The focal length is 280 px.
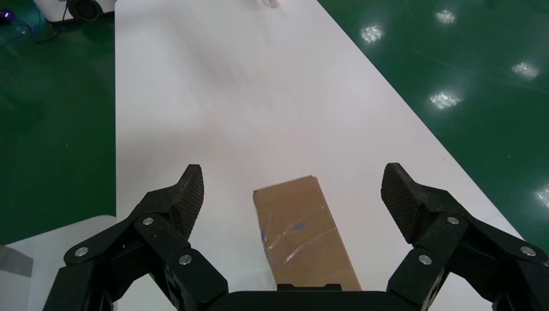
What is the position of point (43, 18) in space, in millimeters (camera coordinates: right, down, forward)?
(-1664, -1002, 2001)

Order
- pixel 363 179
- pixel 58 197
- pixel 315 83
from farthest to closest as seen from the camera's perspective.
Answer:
pixel 58 197
pixel 315 83
pixel 363 179

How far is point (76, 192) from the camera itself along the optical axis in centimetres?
122.6

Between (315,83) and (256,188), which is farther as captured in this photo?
(315,83)

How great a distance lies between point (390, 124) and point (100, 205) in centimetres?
118.9

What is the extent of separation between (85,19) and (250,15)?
1729mm

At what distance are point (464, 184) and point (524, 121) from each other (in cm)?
124.0

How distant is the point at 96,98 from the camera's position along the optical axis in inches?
60.12

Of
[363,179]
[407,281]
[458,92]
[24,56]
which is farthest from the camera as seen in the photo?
[24,56]

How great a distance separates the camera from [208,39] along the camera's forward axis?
72.3cm

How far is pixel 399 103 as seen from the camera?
22.00 inches

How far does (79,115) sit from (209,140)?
1305 mm

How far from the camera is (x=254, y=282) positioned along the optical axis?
1.330ft

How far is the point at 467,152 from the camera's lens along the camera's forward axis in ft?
4.147

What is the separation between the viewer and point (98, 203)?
119.1 centimetres

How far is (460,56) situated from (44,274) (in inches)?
80.25

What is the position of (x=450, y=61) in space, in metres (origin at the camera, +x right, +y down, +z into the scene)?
(0.976, -0.542, 1.567)

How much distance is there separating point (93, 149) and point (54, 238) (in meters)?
0.692

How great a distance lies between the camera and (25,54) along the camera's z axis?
70.55 inches

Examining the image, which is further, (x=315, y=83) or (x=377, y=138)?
(x=315, y=83)

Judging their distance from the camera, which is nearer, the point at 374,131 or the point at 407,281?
the point at 407,281

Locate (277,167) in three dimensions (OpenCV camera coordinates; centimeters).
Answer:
(0.2, 1.6, 50.5)

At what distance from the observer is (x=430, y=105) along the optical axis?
1418 mm
